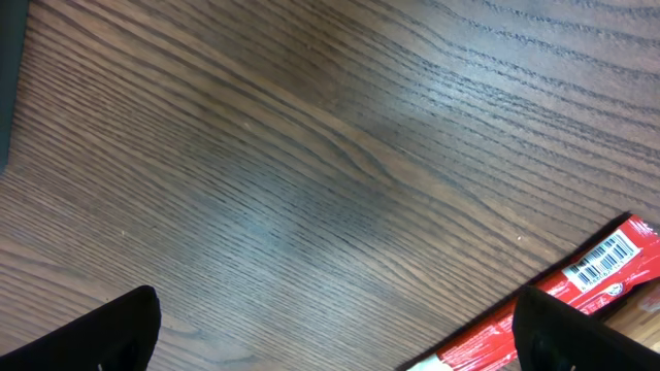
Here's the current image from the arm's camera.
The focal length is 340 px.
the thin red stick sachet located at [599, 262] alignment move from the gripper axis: Right by 134 millimetres / down by 34 millimetres.
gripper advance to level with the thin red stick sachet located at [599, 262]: 61 millimetres.
